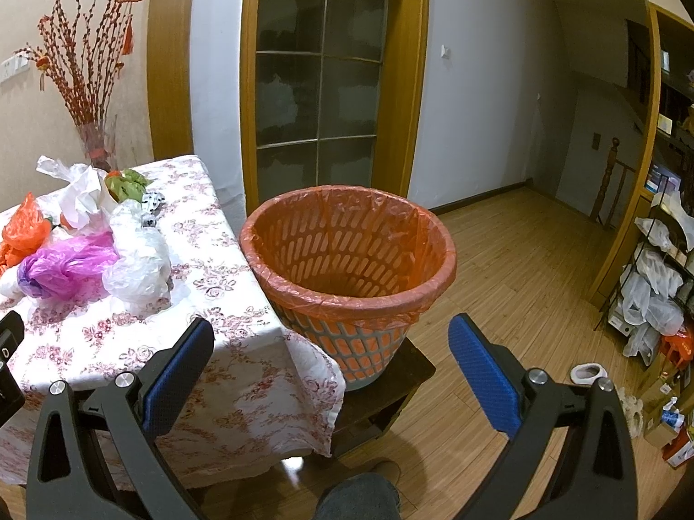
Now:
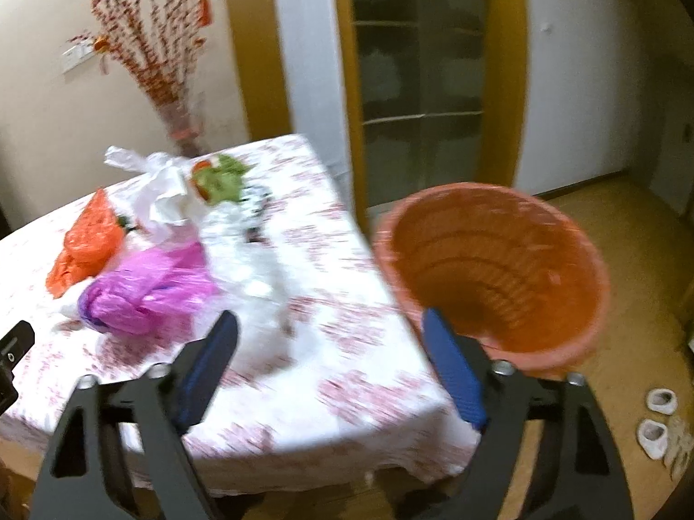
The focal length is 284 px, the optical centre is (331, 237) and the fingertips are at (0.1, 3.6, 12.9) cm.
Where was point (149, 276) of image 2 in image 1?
[72, 249]
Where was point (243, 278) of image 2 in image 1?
[138, 246]
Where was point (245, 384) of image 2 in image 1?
[136, 322]
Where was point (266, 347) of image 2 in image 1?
[150, 289]
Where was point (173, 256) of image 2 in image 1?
[89, 238]
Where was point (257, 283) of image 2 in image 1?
[147, 248]
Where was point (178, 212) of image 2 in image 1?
[95, 205]
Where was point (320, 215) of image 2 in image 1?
[200, 213]
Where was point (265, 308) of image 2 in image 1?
[151, 262]
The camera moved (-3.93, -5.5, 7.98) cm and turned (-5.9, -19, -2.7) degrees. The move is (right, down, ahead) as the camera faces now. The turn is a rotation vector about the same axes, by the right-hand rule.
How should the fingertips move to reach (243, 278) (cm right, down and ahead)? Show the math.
In image 1: (138, 246)
Lens distortion: large, but it mostly cancels out here
Corrected for the turn = (138, 246) rotated by (5.9, 19, 2.7) degrees = (254, 211)
Shift in y = 211 - 278 = -67 px
Pixels from centre = 211 - 237 = -26 px
Depth = (focal length * move down - pixels from centre * move ahead) / shift = (284 * (-5.5) - (-26) * 7.98) / (-67) = (-1562 - (-207.48)) / (-67) = -1354.52 / (-67) = 20.2 cm
Right of the camera: about -6.5 cm
Down from the camera: about 3.0 cm
From the fingertips = (right, down, depth) - fingertips = (-6.5, 3.0, 20.2) - (0.1, 3.6, 12.9) = (-6.6, -0.6, 7.3) cm
Between the fingers? no
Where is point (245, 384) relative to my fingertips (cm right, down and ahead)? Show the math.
In image 1: (136, 322)
Lens distortion: large, but it mostly cancels out here
Corrected for the turn = (136, 322) rotated by (5.9, 19, 2.7) degrees = (253, 275)
Shift in y = 275 - 384 = -109 px
Pixels from centre = 275 - 237 = 38 px
Depth = (focal length * move down - pixels from centre * move ahead) / shift = (284 * (-5.5) - 38 * 7.98) / (-109) = (-1562 - 303.24) / (-109) = -1865.24 / (-109) = 17.1 cm
Right of the camera: about -6.0 cm
Down from the camera: about 10.2 cm
From the fingertips = (right, down, depth) - fingertips = (-6.0, 10.2, 17.1) - (0.1, 3.6, 12.9) = (-6.1, 6.6, 4.2) cm
Between the fingers? no
